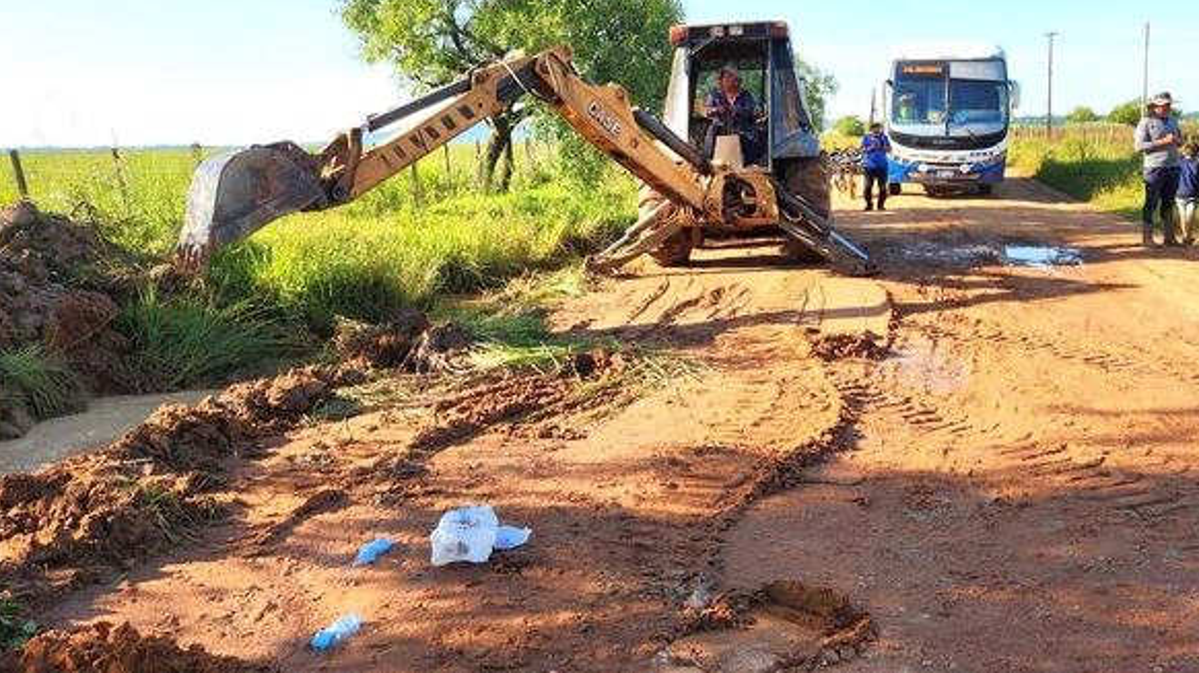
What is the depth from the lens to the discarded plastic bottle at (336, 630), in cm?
315.6
